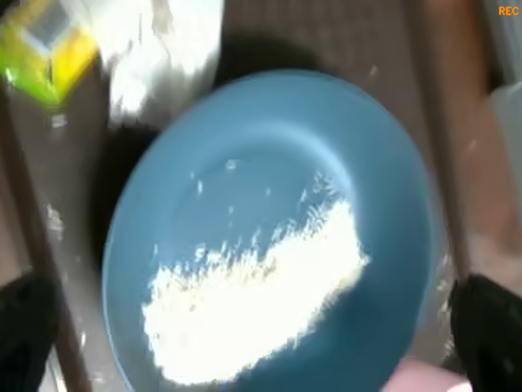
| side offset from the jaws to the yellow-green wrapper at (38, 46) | 99 millimetres to the left |
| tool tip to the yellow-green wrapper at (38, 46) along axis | 139 millimetres |
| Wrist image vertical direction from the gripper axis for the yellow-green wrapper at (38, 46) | up |
